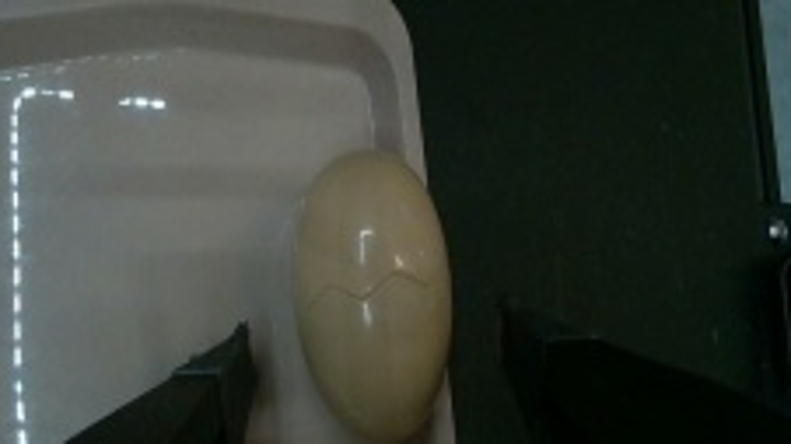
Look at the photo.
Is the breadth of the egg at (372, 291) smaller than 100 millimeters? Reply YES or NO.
YES
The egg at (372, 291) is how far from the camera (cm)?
14.7
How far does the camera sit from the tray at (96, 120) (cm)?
16.8
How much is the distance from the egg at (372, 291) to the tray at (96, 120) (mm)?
96
